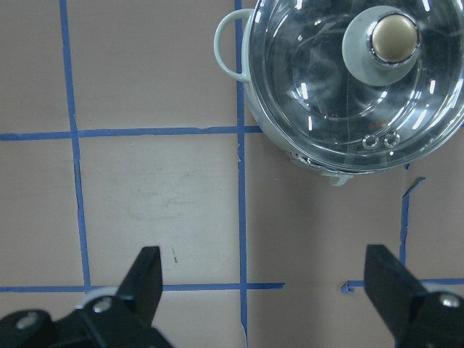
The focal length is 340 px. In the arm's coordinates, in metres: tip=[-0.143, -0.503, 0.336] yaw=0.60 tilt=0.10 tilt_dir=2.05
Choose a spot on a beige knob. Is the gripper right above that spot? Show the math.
Beige knob: pixel (395, 35)
Where the gripper would land: (248, 174)
Gap right in the picture: about 0.116 m
Gap up in the picture: about 0.135 m
Picture right, in the arm's axes = (cos(yaw), sin(yaw)) = (cos(0.60), sin(0.60)) = (0.825, 0.565)
Picture up, in the arm's axes = (-sin(yaw), cos(yaw)) = (-0.565, 0.825)
Move = gap right * picture right + gap up * picture up = 0.116 * (0.825, 0.565) + 0.135 * (-0.565, 0.825) = (0.019, 0.177) m
New position = tip + move = (-0.143, -0.503) + (0.019, 0.177) = (-0.124, -0.326) m
Length of the move = sqrt(0.019^2 + 0.177^2) = 0.178 m
Lined up (within 0.02 m)? 0.178 >= 0.02, so no
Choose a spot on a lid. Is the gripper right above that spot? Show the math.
Lid: pixel (345, 108)
Where the gripper would land: (248, 174)
Gap right in the picture: about 0.114 m
Gap up in the picture: about 0.087 m
Picture right, in the arm's axes = (cos(yaw), sin(yaw)) = (cos(0.60), sin(0.60)) = (0.825, 0.565)
Picture up, in the arm's axes = (-sin(yaw), cos(yaw)) = (-0.565, 0.825)
Move = gap right * picture right + gap up * picture up = 0.114 * (0.825, 0.565) + 0.087 * (-0.565, 0.825) = (0.045, 0.136) m
New position = tip + move = (-0.143, -0.503) + (0.045, 0.136) = (-0.098, -0.367) m
Length of the move = sqrt(0.045^2 + 0.136^2) = 0.143 m
Lined up (within 0.02 m)? 0.143 >= 0.02, so no
